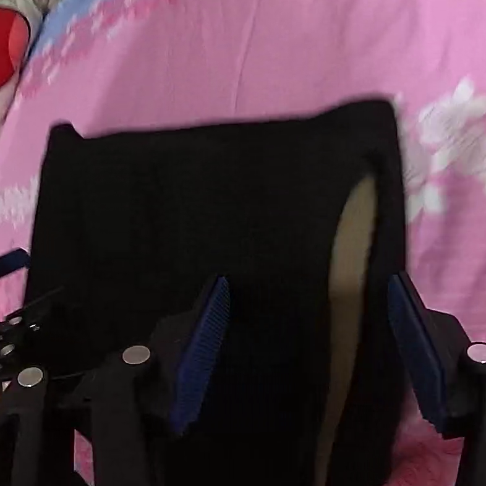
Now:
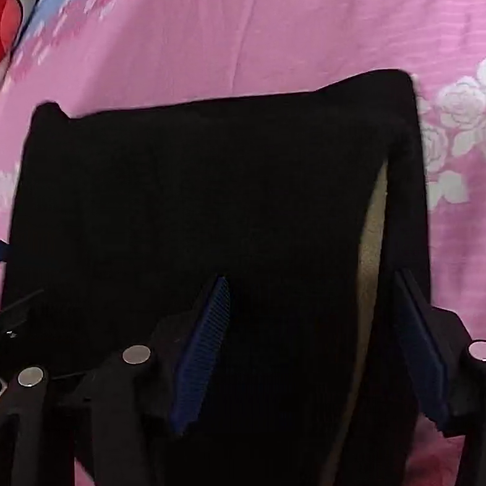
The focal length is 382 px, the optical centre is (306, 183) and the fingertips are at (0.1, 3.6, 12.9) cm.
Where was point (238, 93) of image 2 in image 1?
[240, 114]
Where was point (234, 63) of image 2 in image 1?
[236, 85]
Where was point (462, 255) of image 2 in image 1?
[440, 260]
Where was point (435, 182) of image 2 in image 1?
[416, 195]
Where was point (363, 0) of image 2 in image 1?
[353, 23]
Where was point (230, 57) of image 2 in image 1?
[232, 79]
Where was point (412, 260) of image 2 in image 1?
[395, 265]
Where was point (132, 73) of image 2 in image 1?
[140, 94]
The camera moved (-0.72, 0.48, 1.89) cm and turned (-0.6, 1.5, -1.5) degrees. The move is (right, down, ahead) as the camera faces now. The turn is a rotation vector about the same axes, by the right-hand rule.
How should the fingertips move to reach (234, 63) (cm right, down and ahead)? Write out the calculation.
Same point in image 1: (236, 85)
Lens distortion: too large to triangulate
Depth by eye: about 21.6 cm
Right of the camera: about -4.3 cm
Down from the camera: about -7.2 cm
Offset = (right, down, depth) - fingertips = (-4.3, -7.2, 21.6) - (0.1, 3.6, 12.9) = (-4.4, -10.8, 8.7) cm
Would closing now pinch that exact spot? no
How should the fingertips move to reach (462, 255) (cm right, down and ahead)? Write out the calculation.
Same point in image 1: (440, 260)
Lens distortion: too large to triangulate
Depth by eye: about 13.3 cm
Right of the camera: about 5.8 cm
Down from the camera: about 2.7 cm
Offset = (right, down, depth) - fingertips = (5.8, 2.7, 13.3) - (0.1, 3.6, 12.9) = (5.7, -0.9, 0.4) cm
Would closing now pinch that exact spot? no
